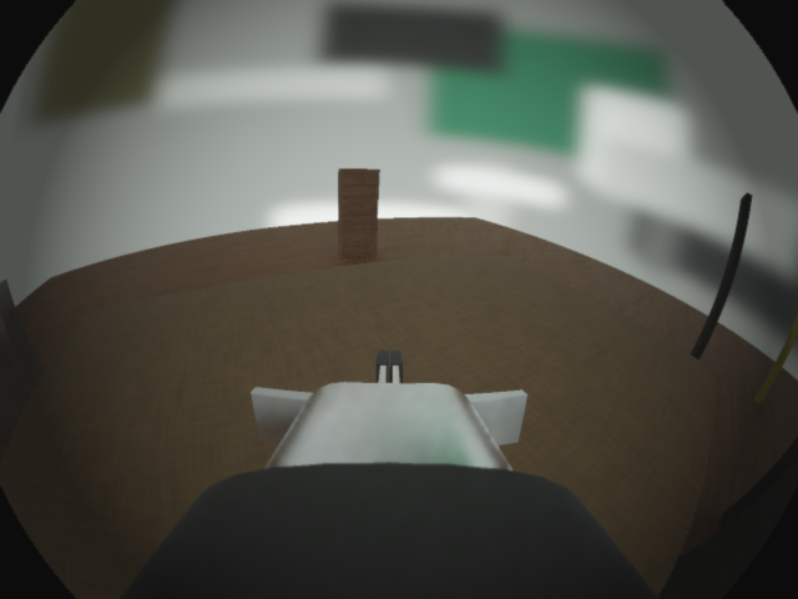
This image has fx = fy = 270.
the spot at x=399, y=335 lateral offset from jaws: Right by 1 centimeter
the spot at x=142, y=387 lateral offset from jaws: Left by 27 centimeters
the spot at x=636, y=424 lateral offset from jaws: Right by 25 centimeters
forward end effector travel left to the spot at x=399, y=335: 17 centimeters
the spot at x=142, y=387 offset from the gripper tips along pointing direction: 3 centimeters
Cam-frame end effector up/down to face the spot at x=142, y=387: Down
